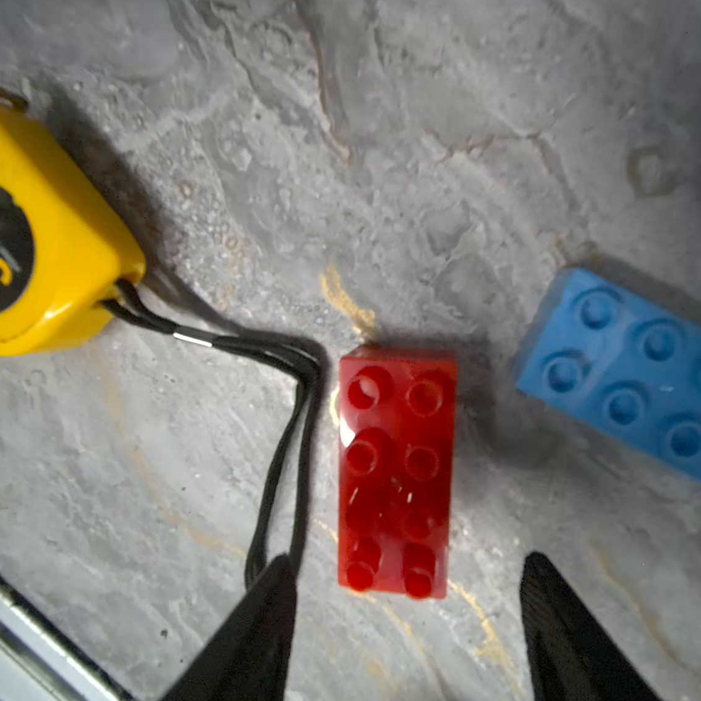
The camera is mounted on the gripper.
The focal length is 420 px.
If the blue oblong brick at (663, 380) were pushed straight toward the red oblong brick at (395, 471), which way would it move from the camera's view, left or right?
Left.
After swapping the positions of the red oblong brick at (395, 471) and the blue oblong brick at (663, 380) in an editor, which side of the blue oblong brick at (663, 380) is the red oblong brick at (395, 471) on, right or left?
Right.
